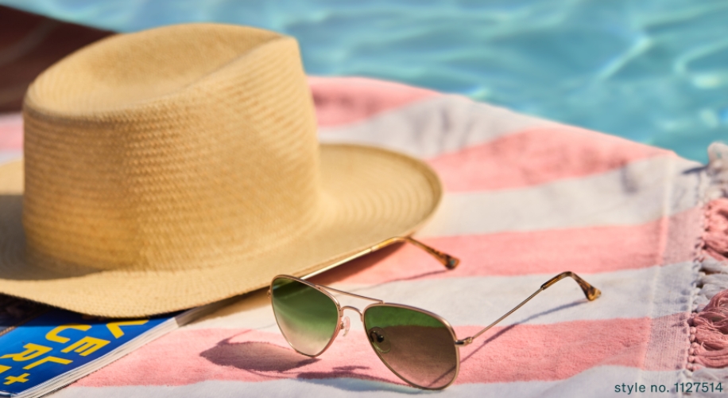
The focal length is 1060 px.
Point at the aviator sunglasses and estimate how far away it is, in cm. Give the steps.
Location: (382, 323)
Edge pixels: (275, 316), (597, 297)
Apparent size = √((597 − 275)² + (316 − 297)²) = 323 px
True size ≈ 17.5 cm
Distance from the camera = focal length × true size / apparent size = 1060 × 17.5 / 323 = 57.4 cm
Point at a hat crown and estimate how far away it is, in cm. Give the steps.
Location: (168, 150)
Edge pixels: (25, 186), (314, 115)
Apparent size = √((314 − 25)² + (186 − 115)²) = 298 px
True size ≈ 19.2 cm
Distance from the camera = focal length × true size / apparent size = 1060 × 19.2 / 298 = 68.3 cm
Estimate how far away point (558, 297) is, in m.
0.650
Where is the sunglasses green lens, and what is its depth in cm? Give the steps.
Location: (412, 345)
Edge pixels: (366, 310), (455, 376)
Apparent size = √((455 − 366)² + (376 − 310)²) = 111 px
True size ≈ 5.9 cm
Distance from the camera = focal length × true size / apparent size = 1060 × 5.9 / 111 = 56.3 cm
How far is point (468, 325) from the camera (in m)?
0.636
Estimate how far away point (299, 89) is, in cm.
72.6
